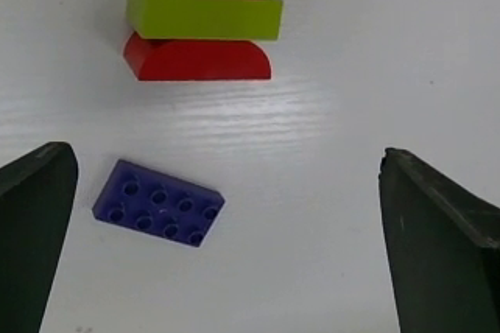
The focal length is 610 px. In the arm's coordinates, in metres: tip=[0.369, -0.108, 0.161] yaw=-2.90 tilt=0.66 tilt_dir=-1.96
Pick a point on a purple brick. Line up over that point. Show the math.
Purple brick: at (145, 201)
Going straight down, the gripper lands at: (98, 20)
Error right in the picture ≈ 0.015 m
Error up in the picture ≈ -0.094 m
Picture right, in the arm's axes = (cos(yaw), sin(yaw)) = (cos(-2.90), sin(-2.90)) = (-0.971, -0.239)
Picture up, in the arm's axes = (-sin(yaw), cos(yaw)) = (0.239, -0.971)
Move = error right × picture right + error up × picture up = 0.015 × (-0.971, -0.239) + (-0.094) × (0.239, -0.971) = (-0.037, 0.088) m
Target = tip + move = (0.369, -0.108) + (-0.037, 0.088) = (0.332, -0.020) m
Length of the move = √((-0.037)² + 0.088²) = 0.095 m
Lined up before moving (within 0.02 m)? 0.095 ≥ 0.02, so no
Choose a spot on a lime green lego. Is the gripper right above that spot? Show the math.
Lime green lego: at (159, 14)
Going straight down, the gripper lands at: (98, 20)
Error right in the picture ≈ 0.019 m
Error up in the picture ≈ 0.008 m
Picture right, in the arm's axes = (cos(yaw), sin(yaw)) = (cos(-2.90), sin(-2.90)) = (-0.971, -0.239)
Picture up, in the arm's axes = (-sin(yaw), cos(yaw)) = (0.239, -0.971)
Move = error right × picture right + error up × picture up = 0.019 × (-0.971, -0.239) + 0.008 × (0.239, -0.971) = (-0.017, -0.012) m
Target = tip + move = (0.369, -0.108) + (-0.017, -0.012) = (0.352, -0.120) m
Length of the move = √((-0.017)² + (-0.012)²) = 0.021 m
Lined up (within 0.02 m)? 0.021 ≥ 0.02, so no
